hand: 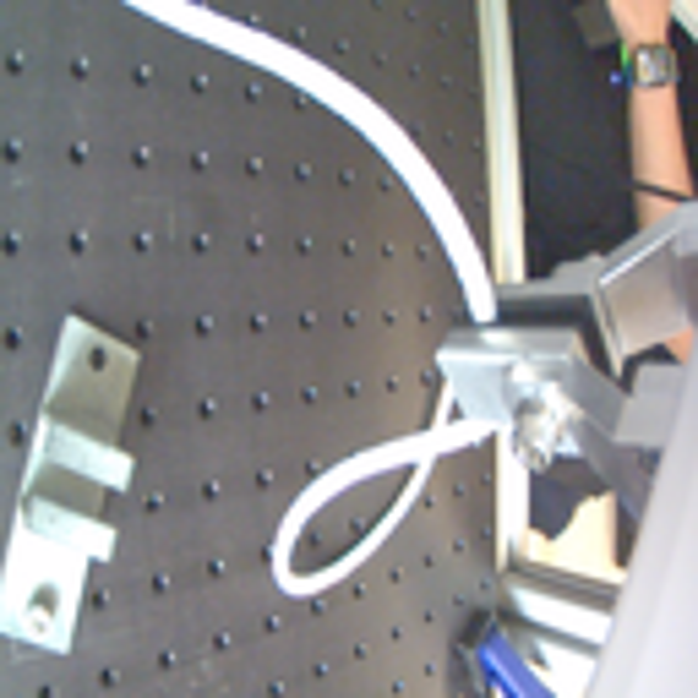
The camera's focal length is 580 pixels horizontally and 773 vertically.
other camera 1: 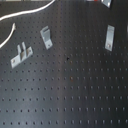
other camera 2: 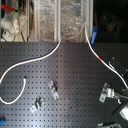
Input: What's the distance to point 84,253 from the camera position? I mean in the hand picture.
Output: around 7.5 inches
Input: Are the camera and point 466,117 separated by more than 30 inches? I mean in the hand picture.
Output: no
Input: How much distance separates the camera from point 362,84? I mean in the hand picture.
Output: around 10.6 inches
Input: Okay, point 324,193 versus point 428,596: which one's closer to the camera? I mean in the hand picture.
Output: point 324,193
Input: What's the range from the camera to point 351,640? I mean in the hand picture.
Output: around 10.5 inches
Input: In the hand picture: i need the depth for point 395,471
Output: around 11.1 inches
